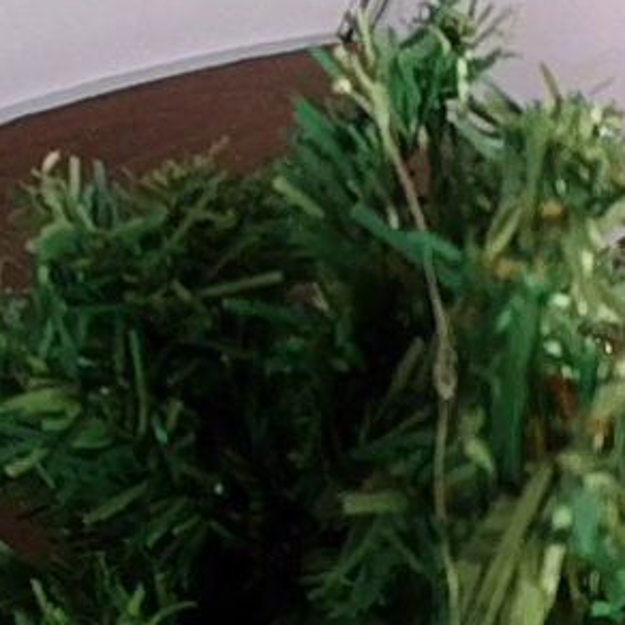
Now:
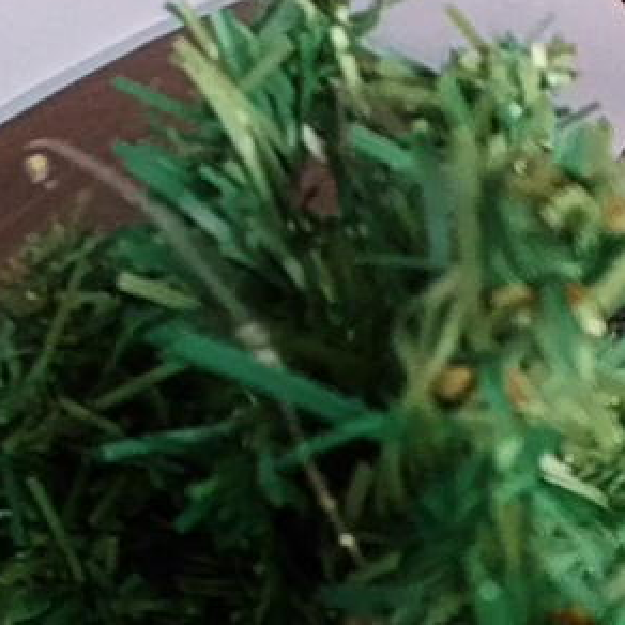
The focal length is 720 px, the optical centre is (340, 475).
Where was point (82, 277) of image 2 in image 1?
[207, 201]
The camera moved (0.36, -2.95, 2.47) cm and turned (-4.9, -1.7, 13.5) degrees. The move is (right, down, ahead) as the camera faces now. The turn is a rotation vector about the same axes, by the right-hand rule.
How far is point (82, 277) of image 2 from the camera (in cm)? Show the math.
Same point in image 1: (207, 201)
Lens distortion: too large to triangulate
Estimated depth ≈ 10.9 cm
